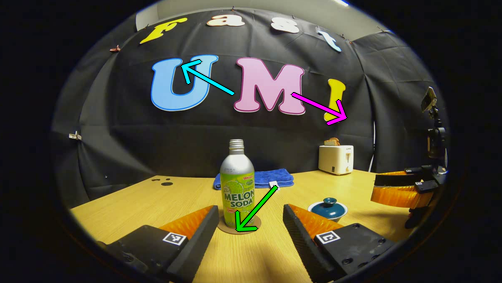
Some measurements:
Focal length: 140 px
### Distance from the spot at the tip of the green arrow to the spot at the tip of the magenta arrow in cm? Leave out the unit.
81.5

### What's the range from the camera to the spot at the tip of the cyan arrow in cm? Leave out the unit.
48.1

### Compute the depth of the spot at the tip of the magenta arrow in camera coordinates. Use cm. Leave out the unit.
65.0

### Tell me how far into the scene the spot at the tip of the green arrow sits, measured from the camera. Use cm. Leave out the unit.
21.4

